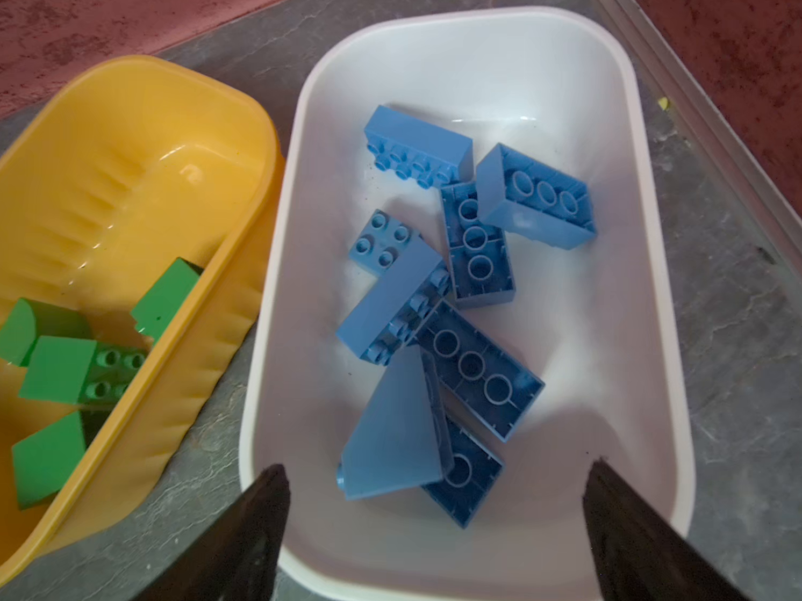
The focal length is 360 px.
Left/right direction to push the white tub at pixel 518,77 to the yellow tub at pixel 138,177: left.
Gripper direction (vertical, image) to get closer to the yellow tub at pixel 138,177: up.
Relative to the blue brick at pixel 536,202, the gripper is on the left.
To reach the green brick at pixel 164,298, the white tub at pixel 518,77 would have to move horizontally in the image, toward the left.
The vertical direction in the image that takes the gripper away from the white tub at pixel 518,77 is down.
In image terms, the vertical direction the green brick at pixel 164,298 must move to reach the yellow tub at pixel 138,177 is up.
